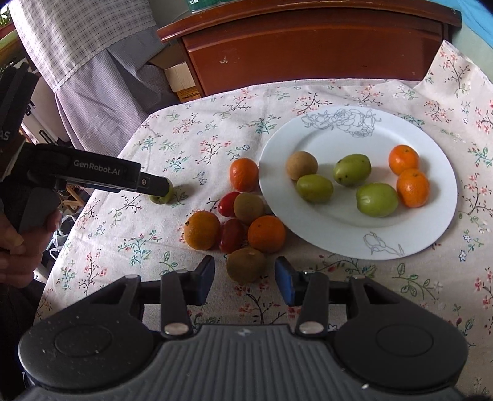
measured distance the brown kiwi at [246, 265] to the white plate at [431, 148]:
23.2 cm.
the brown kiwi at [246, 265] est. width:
3.0 cm.
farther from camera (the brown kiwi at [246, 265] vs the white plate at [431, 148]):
The white plate.
